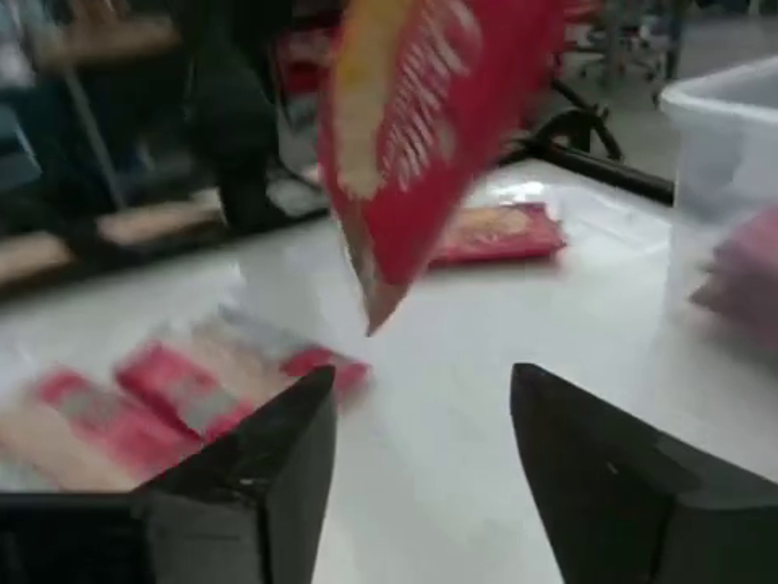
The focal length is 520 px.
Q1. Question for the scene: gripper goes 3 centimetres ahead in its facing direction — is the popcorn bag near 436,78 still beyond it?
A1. Yes.

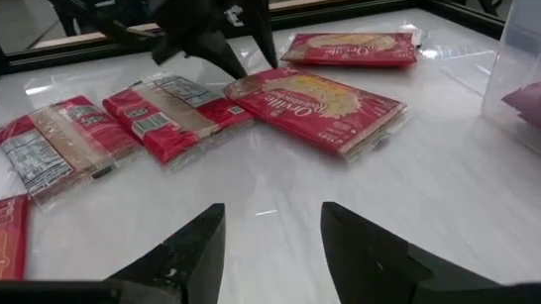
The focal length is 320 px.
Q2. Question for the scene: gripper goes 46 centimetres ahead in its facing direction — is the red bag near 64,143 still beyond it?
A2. No.

